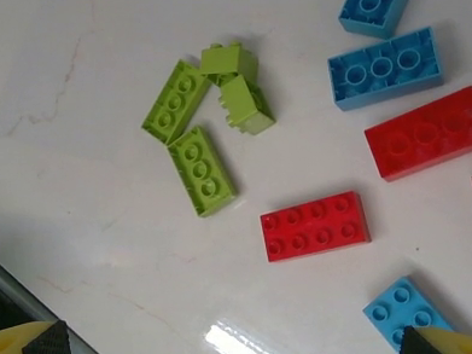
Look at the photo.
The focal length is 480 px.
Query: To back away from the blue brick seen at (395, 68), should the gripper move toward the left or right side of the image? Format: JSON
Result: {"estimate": "left"}
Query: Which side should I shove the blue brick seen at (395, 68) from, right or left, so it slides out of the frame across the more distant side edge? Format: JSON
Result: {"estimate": "right"}
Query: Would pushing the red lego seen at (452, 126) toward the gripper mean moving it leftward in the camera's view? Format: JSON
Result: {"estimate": "yes"}
